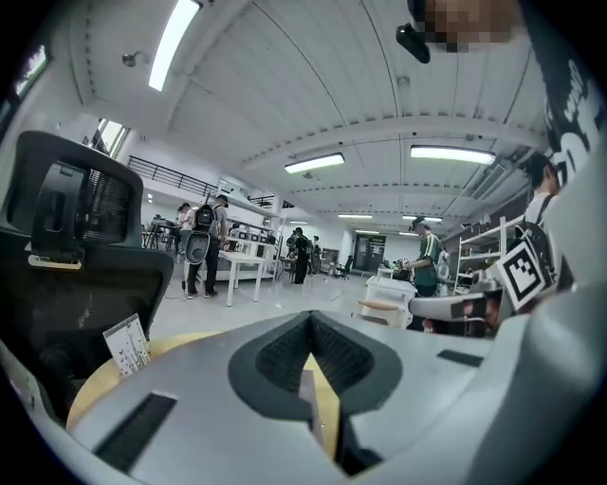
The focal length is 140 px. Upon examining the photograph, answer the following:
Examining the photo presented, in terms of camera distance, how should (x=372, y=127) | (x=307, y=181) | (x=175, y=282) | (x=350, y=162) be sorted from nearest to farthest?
(x=372, y=127), (x=175, y=282), (x=350, y=162), (x=307, y=181)

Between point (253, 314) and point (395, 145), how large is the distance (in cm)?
339.2

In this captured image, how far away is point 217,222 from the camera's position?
195.7cm

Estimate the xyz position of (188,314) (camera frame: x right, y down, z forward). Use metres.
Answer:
(-1.430, 0.885, 1.368)

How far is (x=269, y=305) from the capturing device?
226.3 cm

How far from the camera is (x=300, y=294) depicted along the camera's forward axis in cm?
311.0

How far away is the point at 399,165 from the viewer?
2245 millimetres

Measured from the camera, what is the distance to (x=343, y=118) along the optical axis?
5.249 ft

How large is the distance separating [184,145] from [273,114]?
2.030 m

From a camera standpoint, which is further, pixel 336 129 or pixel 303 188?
pixel 303 188

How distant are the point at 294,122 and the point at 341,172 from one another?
1.588 meters

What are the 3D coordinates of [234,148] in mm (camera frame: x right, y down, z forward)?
(-1511, -2042, 2595)

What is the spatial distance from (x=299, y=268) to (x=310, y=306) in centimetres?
145.4

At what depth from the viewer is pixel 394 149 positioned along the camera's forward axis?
1909mm

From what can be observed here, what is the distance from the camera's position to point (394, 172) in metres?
2.533

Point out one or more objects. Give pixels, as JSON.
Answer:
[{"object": "table", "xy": [324, 398]}]

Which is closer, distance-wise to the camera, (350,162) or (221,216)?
(221,216)

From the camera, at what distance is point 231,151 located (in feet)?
8.866
